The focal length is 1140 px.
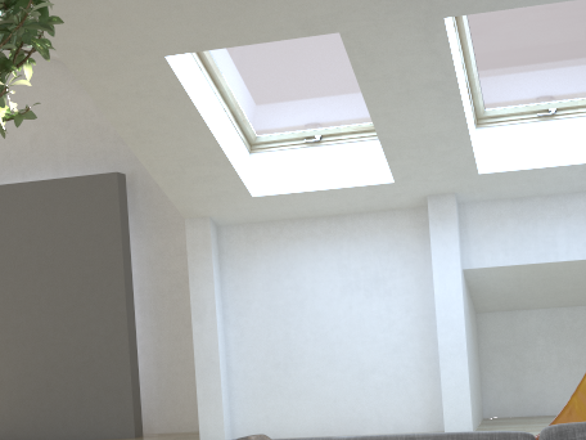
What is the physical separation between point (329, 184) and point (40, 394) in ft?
10.9

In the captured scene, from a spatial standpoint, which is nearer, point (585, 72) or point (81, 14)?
point (81, 14)

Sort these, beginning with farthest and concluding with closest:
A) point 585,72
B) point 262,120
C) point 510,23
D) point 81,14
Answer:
1. point 262,120
2. point 585,72
3. point 510,23
4. point 81,14

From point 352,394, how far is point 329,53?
262cm

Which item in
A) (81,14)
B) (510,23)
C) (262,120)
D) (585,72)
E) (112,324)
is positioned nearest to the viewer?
(81,14)

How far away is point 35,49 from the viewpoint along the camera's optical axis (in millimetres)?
2778

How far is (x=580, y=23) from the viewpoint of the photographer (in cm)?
706

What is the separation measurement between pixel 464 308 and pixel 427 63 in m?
2.17

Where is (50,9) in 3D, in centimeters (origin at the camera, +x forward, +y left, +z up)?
(636, 134, 116)

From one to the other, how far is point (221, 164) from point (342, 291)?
55.7 inches

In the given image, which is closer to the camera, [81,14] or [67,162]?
[81,14]

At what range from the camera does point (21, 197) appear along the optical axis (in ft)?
32.2

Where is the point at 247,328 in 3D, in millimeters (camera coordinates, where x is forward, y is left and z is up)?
(8711, 351, -835)

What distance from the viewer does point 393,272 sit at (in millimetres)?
8474

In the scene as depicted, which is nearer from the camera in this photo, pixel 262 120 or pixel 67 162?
pixel 262 120

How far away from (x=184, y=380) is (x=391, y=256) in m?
2.33

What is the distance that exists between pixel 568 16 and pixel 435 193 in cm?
176

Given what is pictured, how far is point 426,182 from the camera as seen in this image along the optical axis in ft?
26.6

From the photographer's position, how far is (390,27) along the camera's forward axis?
646cm

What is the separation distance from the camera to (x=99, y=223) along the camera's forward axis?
9.63 metres

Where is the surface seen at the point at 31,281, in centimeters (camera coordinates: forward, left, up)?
(975, 225, -53)

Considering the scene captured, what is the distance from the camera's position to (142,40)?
6615 millimetres

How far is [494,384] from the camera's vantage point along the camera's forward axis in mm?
9072
